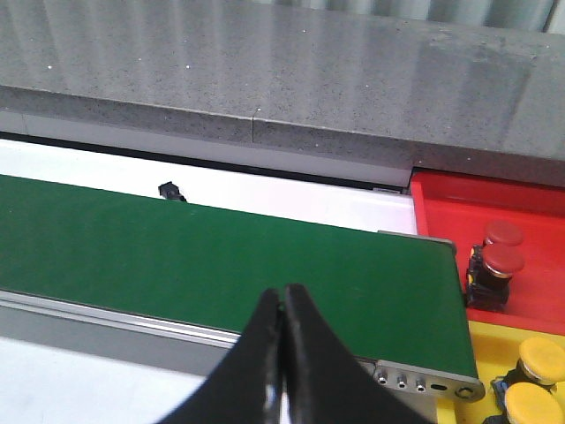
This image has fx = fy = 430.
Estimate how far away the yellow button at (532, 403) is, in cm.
30.6
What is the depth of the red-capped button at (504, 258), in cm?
39.8
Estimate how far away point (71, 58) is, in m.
0.707
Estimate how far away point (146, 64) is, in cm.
70.8
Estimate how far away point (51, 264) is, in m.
0.392
